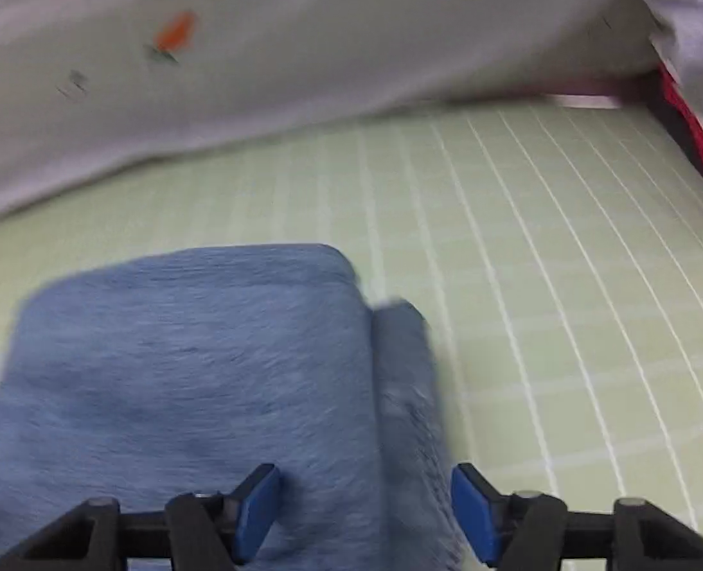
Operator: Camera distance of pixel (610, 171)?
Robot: 394 mm
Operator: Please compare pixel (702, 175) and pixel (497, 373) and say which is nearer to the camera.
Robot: pixel (497, 373)
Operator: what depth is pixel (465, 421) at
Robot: 252 mm
